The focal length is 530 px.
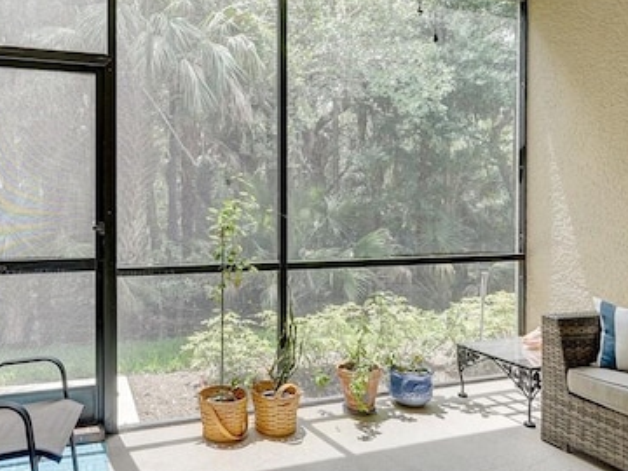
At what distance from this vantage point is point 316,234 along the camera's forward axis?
3.63 metres

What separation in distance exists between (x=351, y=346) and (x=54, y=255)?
1965 millimetres

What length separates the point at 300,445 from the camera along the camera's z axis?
3.02 meters

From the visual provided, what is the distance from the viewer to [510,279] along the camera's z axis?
4.51m

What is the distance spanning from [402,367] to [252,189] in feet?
5.03

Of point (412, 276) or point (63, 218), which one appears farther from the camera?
point (412, 276)

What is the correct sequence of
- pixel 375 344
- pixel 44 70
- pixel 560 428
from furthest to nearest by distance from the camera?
pixel 375 344
pixel 560 428
pixel 44 70

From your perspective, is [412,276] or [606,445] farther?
[412,276]

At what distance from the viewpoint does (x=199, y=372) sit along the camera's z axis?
327 centimetres

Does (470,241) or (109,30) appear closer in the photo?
(109,30)

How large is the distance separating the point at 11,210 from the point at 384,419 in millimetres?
2518

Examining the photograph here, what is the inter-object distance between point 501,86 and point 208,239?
2.69 m

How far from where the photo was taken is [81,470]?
259 cm

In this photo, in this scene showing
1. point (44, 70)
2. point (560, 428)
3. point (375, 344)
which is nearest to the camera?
point (44, 70)

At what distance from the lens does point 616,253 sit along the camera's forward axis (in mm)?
3945

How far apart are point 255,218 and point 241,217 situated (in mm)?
108

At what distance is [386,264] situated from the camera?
388 cm

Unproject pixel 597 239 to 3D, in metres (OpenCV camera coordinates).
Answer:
(1.91, 0.01, 4.05)

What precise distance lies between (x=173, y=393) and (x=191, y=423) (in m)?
0.20

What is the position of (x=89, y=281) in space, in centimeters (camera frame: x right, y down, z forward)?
(-128, 27, 288)

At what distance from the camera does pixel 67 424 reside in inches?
82.4

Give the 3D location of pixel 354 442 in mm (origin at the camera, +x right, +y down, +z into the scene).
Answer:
(202, 1137, 3104)

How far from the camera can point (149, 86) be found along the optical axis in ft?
9.87
